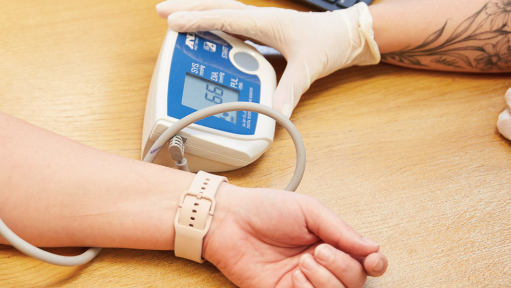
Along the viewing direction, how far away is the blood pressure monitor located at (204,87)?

59.2cm

